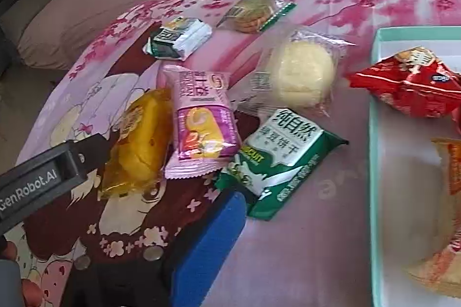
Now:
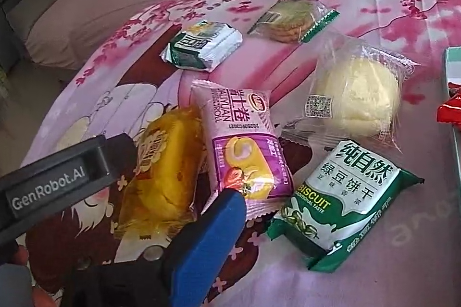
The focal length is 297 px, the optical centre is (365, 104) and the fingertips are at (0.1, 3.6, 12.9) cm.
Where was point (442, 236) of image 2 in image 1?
[363, 191]
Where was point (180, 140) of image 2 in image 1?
[154, 114]
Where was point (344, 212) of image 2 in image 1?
[273, 164]
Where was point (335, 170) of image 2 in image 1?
[270, 132]
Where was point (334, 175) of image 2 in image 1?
[269, 135]
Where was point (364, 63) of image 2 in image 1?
[299, 44]
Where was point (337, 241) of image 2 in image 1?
[266, 187]
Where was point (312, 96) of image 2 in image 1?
[256, 73]
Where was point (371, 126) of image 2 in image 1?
[306, 97]
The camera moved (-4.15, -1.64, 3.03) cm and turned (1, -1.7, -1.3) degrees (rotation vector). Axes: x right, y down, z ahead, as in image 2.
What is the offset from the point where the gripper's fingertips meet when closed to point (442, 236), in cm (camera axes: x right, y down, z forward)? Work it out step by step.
Same point in image 1: (363, 191)
Lens distortion: too large to triangulate
Depth by eye ≈ 15.4 cm
Right of the camera ≈ 4.4 cm
Down from the camera ≈ 7.6 cm
From the fingertips = (right, down, depth) − fingertips = (4.4, 7.6, 15.4) − (0.1, 3.6, 12.9) = (4.3, 4.0, 2.5) cm
Between the fingers? no
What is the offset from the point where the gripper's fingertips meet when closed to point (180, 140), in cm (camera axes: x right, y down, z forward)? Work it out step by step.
Same point in image 1: (154, 114)
Lens distortion: too large to triangulate
Depth by eye ≈ 16.6 cm
Right of the camera ≈ -12.1 cm
Down from the camera ≈ 2.4 cm
From the fingertips = (right, down, depth) − fingertips = (-12.1, 2.4, 16.6) − (0.1, 3.6, 12.9) = (-12.2, -1.2, 3.7) cm
Between the fingers? no
